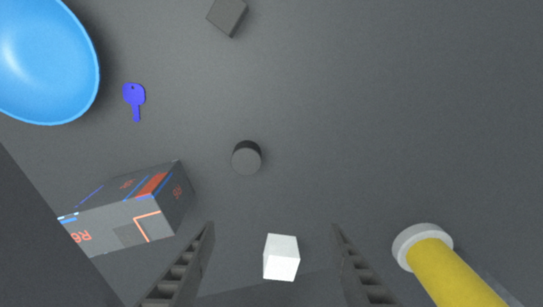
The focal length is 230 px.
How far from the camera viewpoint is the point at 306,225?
14.18 inches

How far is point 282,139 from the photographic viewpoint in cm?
30.4

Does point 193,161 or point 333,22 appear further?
point 193,161

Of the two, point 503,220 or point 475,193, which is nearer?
point 475,193

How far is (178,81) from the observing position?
10.69 inches

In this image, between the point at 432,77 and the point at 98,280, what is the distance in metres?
2.01

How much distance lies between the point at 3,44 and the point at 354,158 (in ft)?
1.40

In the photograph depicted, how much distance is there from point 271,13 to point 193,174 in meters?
0.22

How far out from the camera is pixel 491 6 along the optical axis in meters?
0.26

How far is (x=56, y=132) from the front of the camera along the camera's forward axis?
0.29 meters

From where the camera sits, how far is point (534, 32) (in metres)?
0.27

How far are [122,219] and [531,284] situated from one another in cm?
268.3

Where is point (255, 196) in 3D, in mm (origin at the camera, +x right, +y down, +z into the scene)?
(-24, 64, 336)

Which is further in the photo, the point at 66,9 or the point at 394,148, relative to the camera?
the point at 394,148

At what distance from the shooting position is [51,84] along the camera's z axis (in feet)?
0.86

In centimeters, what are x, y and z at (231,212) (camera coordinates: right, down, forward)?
(-6.0, 8.9, 34.5)

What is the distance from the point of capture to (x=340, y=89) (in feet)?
0.93
